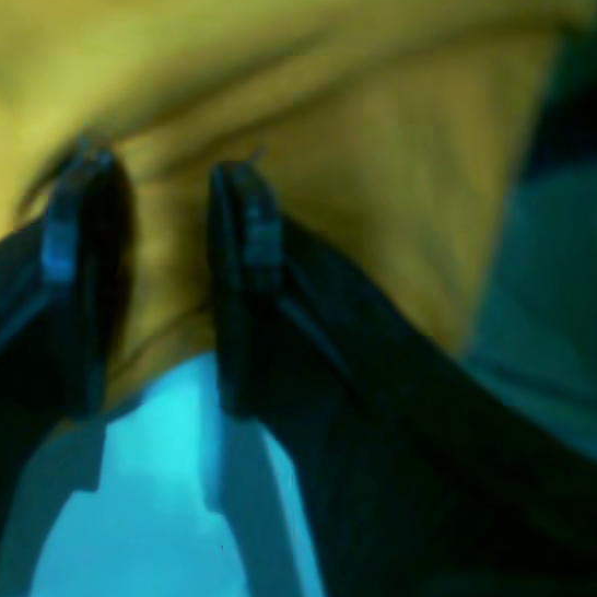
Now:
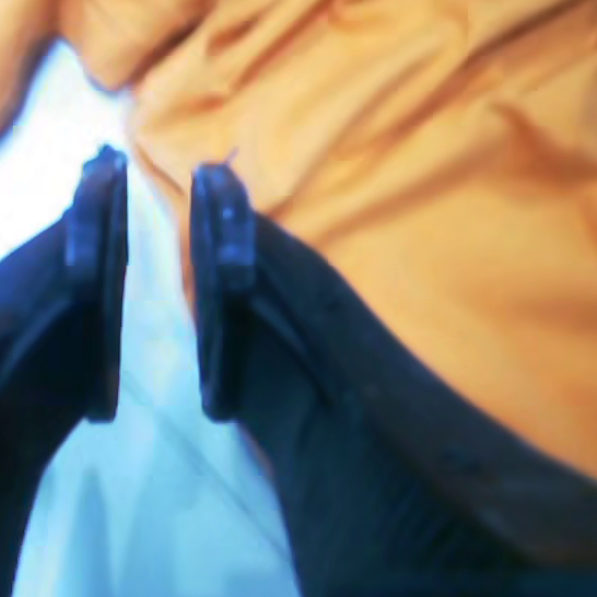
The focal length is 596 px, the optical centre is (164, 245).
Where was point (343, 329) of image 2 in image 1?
on the gripper
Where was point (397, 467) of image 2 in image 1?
on the gripper
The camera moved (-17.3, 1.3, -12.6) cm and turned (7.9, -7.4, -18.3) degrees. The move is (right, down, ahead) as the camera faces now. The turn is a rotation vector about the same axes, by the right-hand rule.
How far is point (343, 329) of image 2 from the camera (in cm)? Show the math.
Match in image 1: it moves with the camera, so can't triangulate
Depth ≈ 6.8 cm
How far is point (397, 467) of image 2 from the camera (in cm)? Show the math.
Match in image 1: it moves with the camera, so can't triangulate
Depth ≈ 5.3 cm
